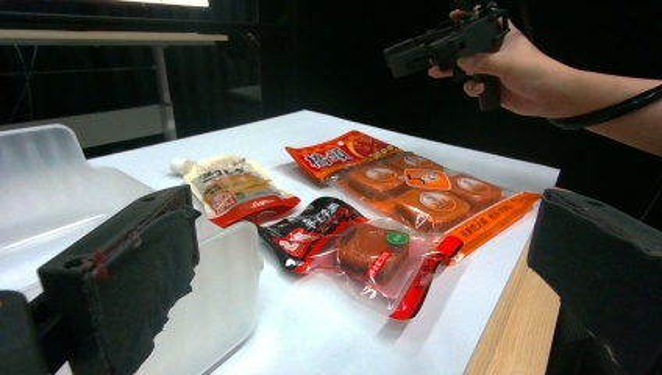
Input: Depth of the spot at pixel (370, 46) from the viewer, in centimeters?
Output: around 133.2 cm
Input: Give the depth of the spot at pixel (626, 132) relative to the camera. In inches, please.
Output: around 13.2 in
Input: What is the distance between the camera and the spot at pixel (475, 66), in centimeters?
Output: around 36.4 cm
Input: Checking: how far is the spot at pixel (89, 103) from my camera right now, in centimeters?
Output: around 176.0 cm
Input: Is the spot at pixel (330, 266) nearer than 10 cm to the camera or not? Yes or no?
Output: no
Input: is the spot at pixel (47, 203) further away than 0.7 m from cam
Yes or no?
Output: no
